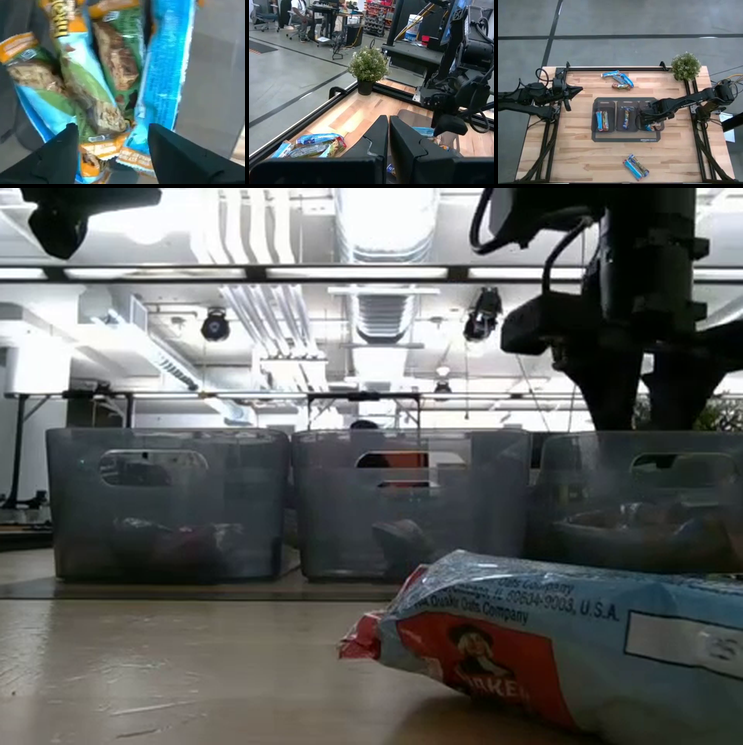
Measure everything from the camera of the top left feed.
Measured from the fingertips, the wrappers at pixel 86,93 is 0.042 metres away.
